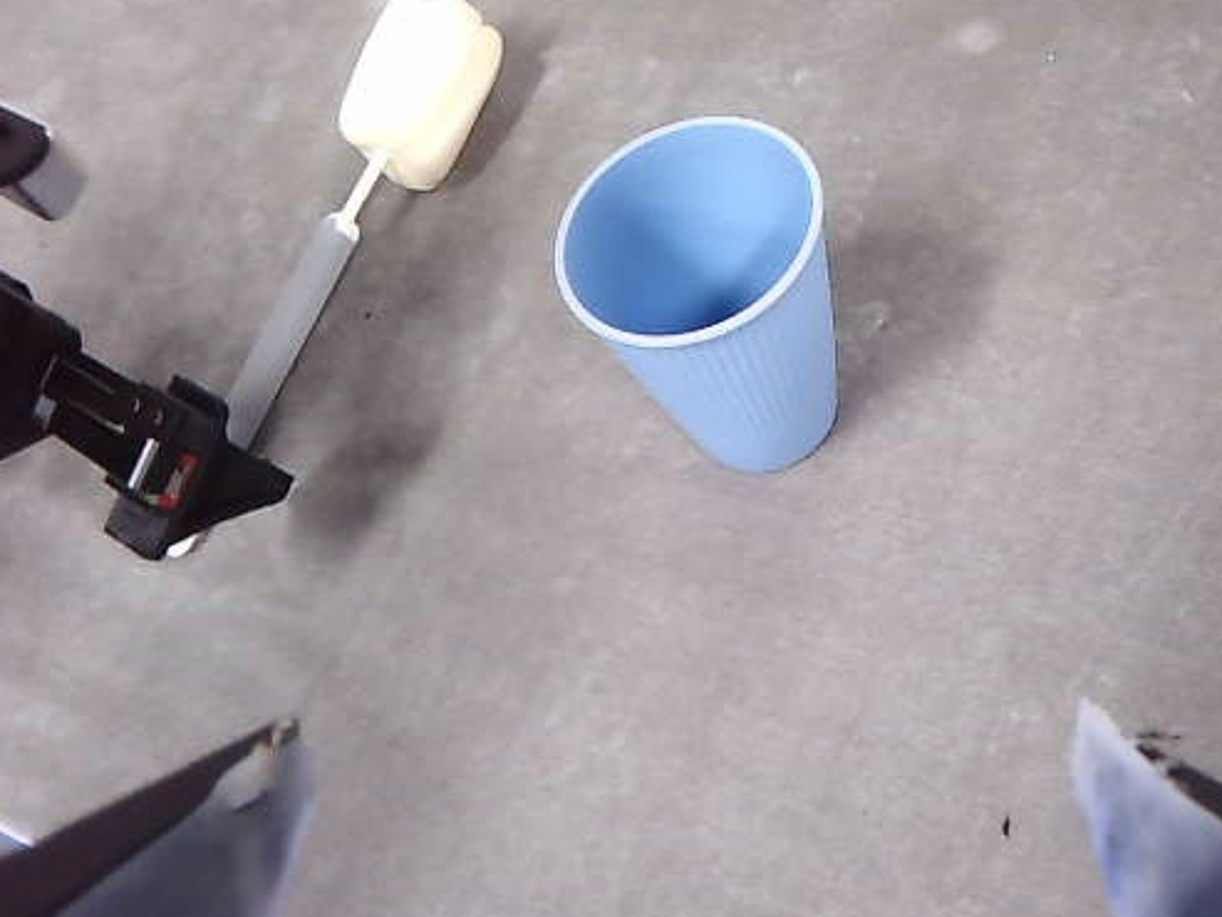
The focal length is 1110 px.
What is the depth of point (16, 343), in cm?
34.1
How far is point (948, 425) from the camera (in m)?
0.399
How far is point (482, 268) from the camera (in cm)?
48.7
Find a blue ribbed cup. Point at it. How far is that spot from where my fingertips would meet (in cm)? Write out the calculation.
Where the fingertips would meet: pixel (702, 749), depth ≈ 13.4 cm
Blue ribbed cup: pixel (692, 258), depth ≈ 37.6 cm
Ahead = object depth − fingertip depth = 37.6 − 13.4 = 24.2 cm
Right of the fingertips ≈ -0.4 cm
Down from the fingertips ≈ -11.9 cm
Distance = √(ahead² + right² + down²) = √(24.2² + (-0.4)² + (-11.9)²) = 27.0 cm
